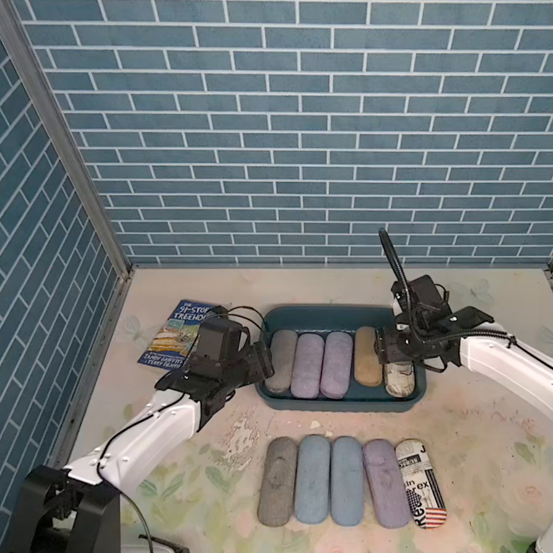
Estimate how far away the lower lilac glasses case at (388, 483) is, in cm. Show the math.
Edge pixels: (380, 437), (395, 529)
Real size ≈ 16.3 cm
Apparent size = sqrt((395 - 380)^2 + (529 - 437)^2) = 93 px
Focal length ≈ 460 px
Distance = focal length * real size / apparent size = 460 * 16.3 / 93 = 80.6 cm
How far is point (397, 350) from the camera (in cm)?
81.6
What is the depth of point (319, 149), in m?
1.002
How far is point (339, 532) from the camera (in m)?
0.814
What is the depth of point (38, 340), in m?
0.898
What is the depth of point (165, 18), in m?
0.808
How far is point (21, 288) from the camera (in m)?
0.853
